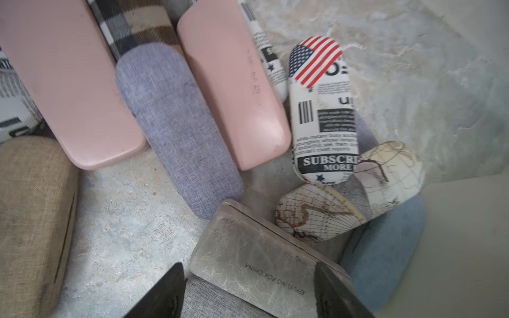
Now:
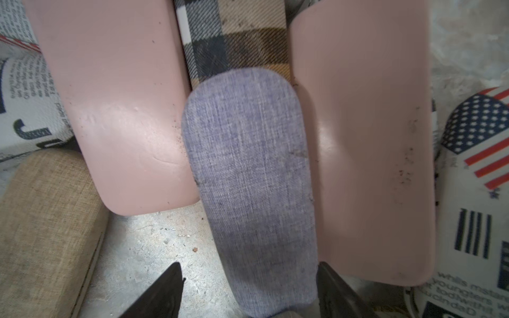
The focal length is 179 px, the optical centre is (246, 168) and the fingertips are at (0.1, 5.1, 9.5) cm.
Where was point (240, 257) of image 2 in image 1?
[176, 160]
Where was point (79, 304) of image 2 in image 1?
[65, 256]
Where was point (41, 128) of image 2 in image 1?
[12, 118]
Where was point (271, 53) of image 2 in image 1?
[165, 40]
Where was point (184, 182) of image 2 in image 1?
[131, 131]
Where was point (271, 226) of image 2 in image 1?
[188, 132]
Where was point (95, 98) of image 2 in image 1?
[53, 84]
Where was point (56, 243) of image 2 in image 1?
[38, 197]
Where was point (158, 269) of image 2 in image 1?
[128, 216]
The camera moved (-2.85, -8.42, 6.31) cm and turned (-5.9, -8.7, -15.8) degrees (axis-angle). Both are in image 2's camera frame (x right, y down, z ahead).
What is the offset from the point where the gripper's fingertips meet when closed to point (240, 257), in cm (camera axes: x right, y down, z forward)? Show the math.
Same point in image 1: (176, 160)
Lens distortion: small
Without the rotation = (176, 160) rotated by (5.9, 8.7, 15.8) degrees = (212, 128)
Parallax in y = 128 - 257 = -129 px
Pixels from centre = 128 - 168 = -40 px
Depth = (focal length * move down - pixels from centre * move ahead) / parallax = (179 * (-8.42) - (-40) * 6.31) / (-129) = (-1507.18 - (-252.4)) / (-129) = -1254.78 / (-129) = 9.7 cm
Right of the camera: about -0.4 cm
Down from the camera: about 4.5 cm
From the fingertips = (right, down, depth) - fingertips = (-0.4, 4.5, 9.7) - (0.1, 5.1, 9.5) = (-0.5, -0.6, 0.2) cm
Between the fingers? yes
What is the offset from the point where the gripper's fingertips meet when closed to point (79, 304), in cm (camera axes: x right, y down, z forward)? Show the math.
Same point in image 1: (65, 256)
Lens distortion: small
Without the rotation = (65, 256) rotated by (5.9, 8.7, 15.8) degrees = (105, 184)
Parallax in y = 184 - 304 = -120 px
Pixels from centre = 184 - 168 = 16 px
Depth = (focal length * move down - pixels from centre * move ahead) / parallax = (179 * (-8.42) - 16 * 6.31) / (-120) = (-1507.18 - 100.96) / (-120) = -1608.14 / (-120) = 13.4 cm
Right of the camera: about -12.6 cm
Down from the camera: about 9.6 cm
From the fingertips = (right, down, depth) - fingertips = (-12.6, 9.6, 13.4) - (0.1, 5.1, 9.5) = (-12.7, 4.5, 3.9) cm
Between the fingers? no
